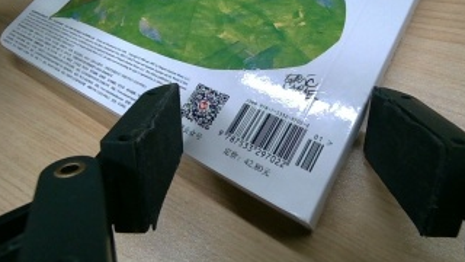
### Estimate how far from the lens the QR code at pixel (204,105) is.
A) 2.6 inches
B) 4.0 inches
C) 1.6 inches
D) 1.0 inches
B)

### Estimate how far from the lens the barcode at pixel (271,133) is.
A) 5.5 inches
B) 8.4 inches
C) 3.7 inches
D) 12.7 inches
C)

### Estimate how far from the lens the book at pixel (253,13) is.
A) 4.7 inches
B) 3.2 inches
A)

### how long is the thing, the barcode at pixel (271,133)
0.8 inches

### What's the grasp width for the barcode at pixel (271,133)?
0.4 inches

